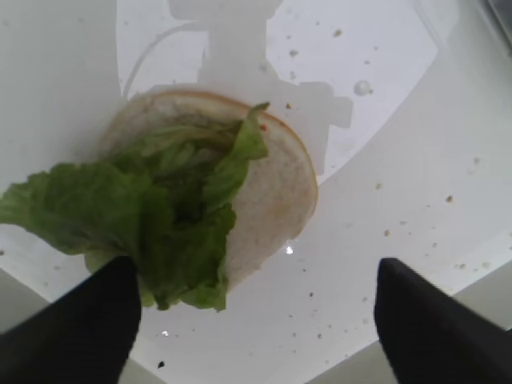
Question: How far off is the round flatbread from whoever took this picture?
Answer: 15.6 centimetres

